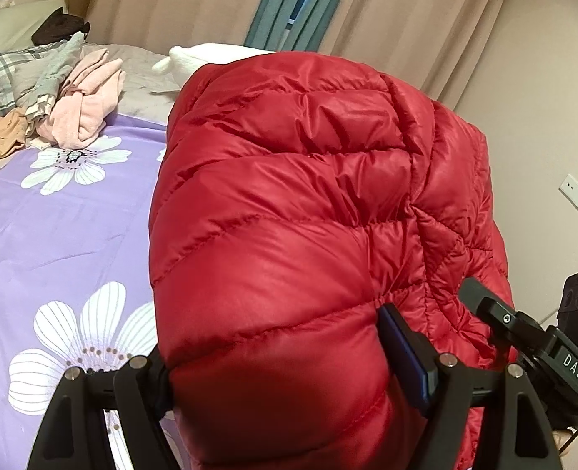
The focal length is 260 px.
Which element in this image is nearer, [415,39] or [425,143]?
[425,143]

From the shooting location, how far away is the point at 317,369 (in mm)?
62

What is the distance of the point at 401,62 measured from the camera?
3.497 feet

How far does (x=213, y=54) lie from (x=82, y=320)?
568 mm

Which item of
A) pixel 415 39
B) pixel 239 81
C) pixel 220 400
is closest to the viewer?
pixel 220 400

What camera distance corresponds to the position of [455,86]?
112.3 cm

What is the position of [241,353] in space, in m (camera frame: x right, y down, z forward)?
(-0.012, 0.030, 0.060)

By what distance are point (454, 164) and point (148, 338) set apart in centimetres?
29.5

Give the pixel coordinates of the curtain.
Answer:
(399, 11)

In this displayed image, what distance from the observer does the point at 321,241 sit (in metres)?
0.078

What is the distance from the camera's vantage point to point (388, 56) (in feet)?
3.433

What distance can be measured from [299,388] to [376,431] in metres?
0.033

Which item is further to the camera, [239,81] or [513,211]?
[513,211]

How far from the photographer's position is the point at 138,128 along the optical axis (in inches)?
19.48

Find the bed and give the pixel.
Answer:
(45, 240)

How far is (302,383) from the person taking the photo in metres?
0.060

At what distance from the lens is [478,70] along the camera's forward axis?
1.005 m

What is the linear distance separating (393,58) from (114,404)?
1.540 m

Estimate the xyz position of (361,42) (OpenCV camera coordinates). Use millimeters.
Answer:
(361, -991, 1005)
